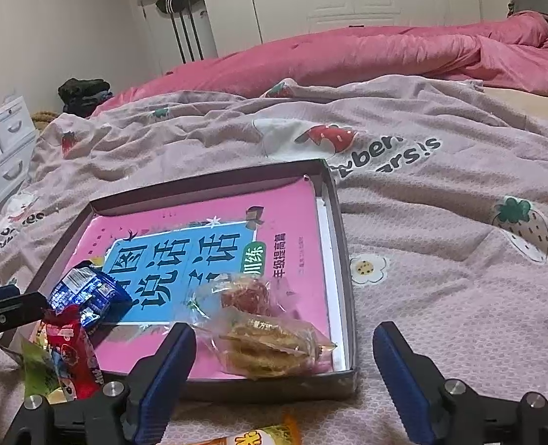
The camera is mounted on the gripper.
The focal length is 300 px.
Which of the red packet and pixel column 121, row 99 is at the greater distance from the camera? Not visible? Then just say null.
pixel column 121, row 99
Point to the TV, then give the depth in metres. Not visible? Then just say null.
null
